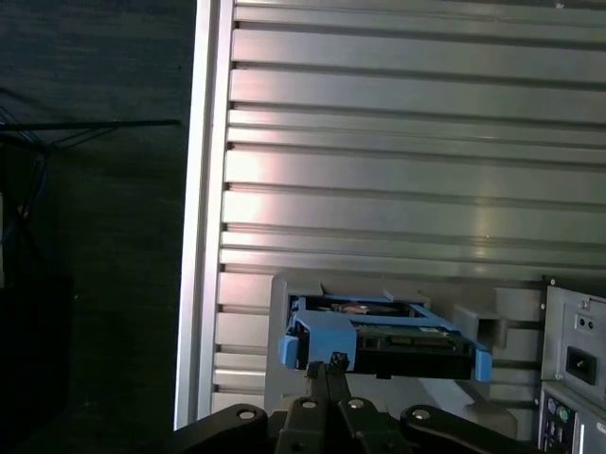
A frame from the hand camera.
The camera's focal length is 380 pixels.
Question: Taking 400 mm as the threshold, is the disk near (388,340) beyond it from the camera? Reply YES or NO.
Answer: NO.

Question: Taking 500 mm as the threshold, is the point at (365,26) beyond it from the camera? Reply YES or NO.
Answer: NO.

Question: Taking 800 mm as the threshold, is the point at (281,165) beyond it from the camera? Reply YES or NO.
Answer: NO.

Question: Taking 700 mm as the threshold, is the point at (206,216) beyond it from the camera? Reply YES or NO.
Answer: NO.

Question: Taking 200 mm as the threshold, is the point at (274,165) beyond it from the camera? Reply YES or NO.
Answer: YES.

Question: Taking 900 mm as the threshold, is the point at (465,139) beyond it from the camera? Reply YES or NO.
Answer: NO.

